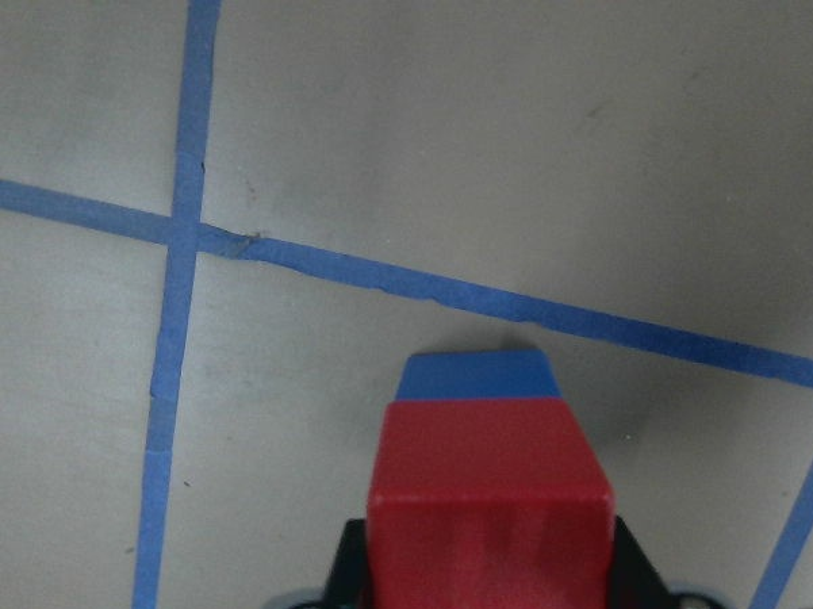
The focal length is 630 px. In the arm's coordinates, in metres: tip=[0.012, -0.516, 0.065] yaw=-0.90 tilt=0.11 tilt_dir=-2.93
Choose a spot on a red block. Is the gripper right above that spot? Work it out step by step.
Red block: pixel (489, 508)
Going straight down, the gripper lands at: (481, 551)
Error right in the picture ≈ 0.001 m
Error up in the picture ≈ 0.027 m
Picture right, in the arm's axes = (cos(yaw), sin(yaw)) = (cos(-0.90), sin(-0.90)) = (0.622, -0.783)
Picture up, in the arm's axes = (-sin(yaw), cos(yaw)) = (0.783, 0.622)
Move = error right × picture right + error up × picture up = 0.001 × (0.622, -0.783) + 0.027 × (0.783, 0.622) = (0.022, 0.016) m
Goal = tip + move = (0.012, -0.516) + (0.022, 0.016) = (0.034, -0.500) m
Length of the move = √(0.022² + 0.016²) = 0.027 m
Lined up (within 0.02 m)? 0.027 ≥ 0.02, so no
